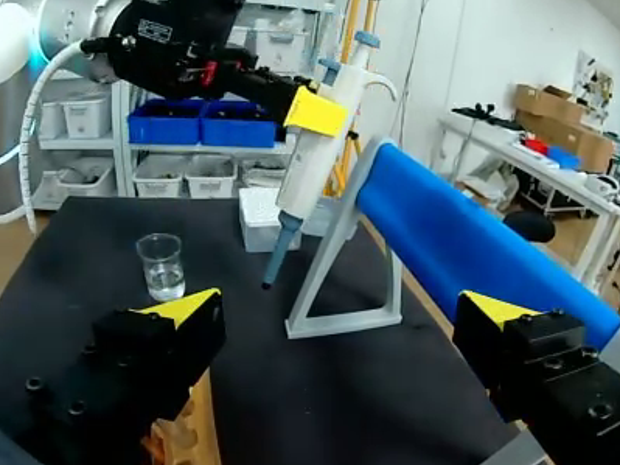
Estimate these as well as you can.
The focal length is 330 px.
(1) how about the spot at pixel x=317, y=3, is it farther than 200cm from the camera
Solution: No.
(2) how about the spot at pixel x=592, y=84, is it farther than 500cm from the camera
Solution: No.
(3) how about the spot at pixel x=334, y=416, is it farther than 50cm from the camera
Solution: No.
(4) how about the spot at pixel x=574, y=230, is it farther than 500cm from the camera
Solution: No.
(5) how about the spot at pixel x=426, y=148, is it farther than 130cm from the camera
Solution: Yes.
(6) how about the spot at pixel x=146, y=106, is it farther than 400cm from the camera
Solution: No.
